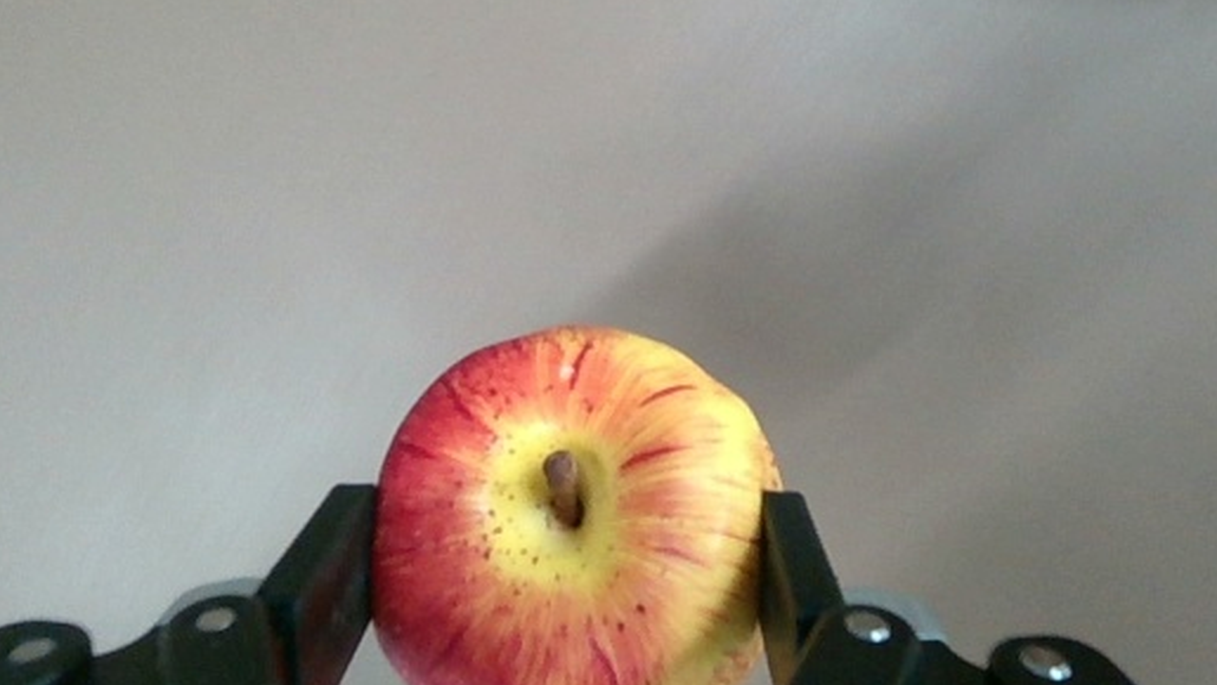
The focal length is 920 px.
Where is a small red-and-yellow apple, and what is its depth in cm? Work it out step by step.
Location: (565, 560)
Edges: (376, 523), (757, 567)
Apparent span = √((757 - 376)² + (567 - 523)²) = 384 px
Physical span ≈ 6.0 cm
Distance = focal length · physical span / apparent span = 920 · 6.0 / 384 = 14.4 cm
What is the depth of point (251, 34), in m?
0.323
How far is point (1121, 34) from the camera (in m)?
0.343
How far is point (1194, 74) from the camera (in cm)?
34.4
